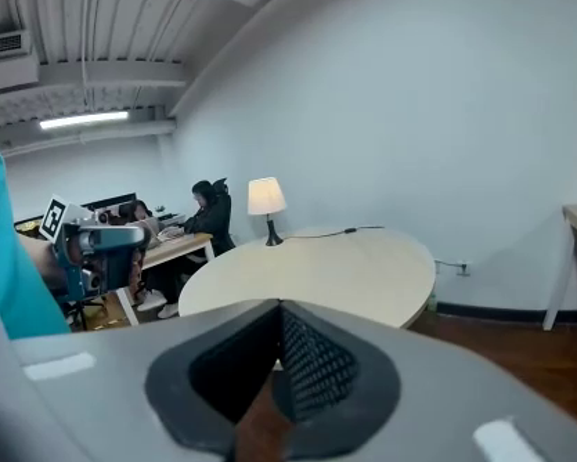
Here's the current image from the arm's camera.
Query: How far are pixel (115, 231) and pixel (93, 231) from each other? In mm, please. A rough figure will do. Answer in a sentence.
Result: The actual distance between pixel (115, 231) and pixel (93, 231) is close to 36 millimeters.
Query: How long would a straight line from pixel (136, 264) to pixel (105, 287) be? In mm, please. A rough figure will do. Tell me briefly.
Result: Pixel (136, 264) and pixel (105, 287) sit about 69 millimeters from each other.
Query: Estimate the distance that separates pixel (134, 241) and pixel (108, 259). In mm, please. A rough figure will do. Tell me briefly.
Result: The Euclidean distance from pixel (134, 241) to pixel (108, 259) measures 54 millimeters.
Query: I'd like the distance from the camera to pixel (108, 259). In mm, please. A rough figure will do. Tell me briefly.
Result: The scene depth at pixel (108, 259) is 255 millimeters.
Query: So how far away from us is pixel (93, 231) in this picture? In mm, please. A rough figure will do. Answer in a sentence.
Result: In this image, the depth of pixel (93, 231) is roughly 241 millimeters.
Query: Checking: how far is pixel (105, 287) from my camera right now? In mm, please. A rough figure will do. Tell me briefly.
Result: The scene depth at pixel (105, 287) is 268 millimeters.
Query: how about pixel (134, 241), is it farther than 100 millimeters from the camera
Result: yes
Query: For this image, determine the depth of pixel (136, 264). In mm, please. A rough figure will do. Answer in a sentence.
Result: In this image, the depth of pixel (136, 264) is roughly 284 millimeters.
